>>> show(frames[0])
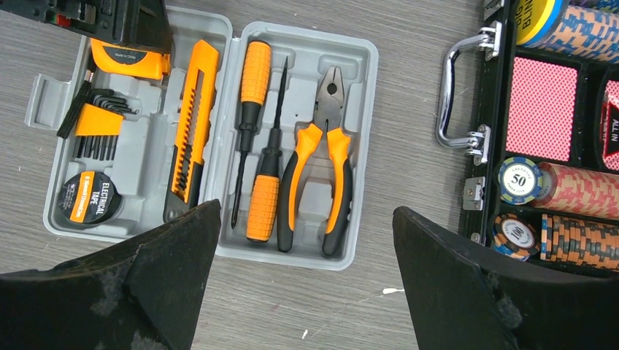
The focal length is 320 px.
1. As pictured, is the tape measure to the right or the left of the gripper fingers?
left
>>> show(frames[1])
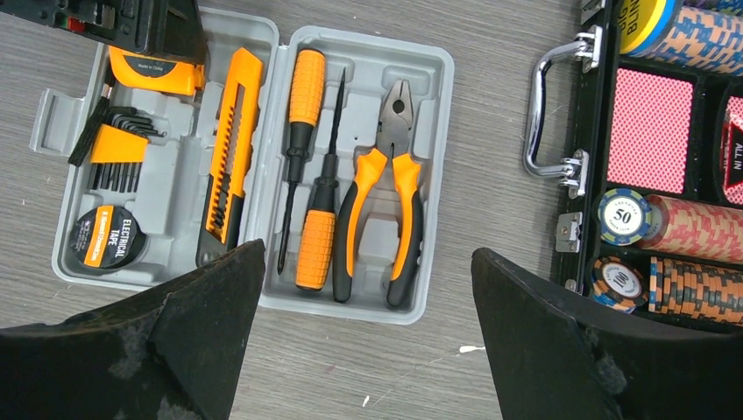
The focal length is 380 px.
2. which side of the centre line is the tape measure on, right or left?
left
